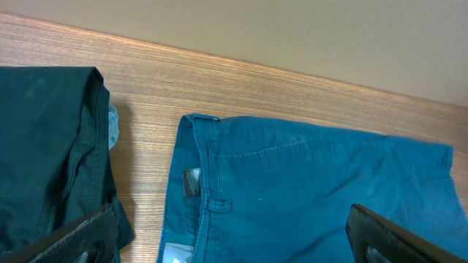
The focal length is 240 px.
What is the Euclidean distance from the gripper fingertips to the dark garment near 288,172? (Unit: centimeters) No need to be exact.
26

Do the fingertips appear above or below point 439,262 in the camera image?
above

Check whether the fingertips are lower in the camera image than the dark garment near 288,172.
yes

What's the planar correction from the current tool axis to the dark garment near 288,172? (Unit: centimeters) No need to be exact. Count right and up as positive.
(8, -13)

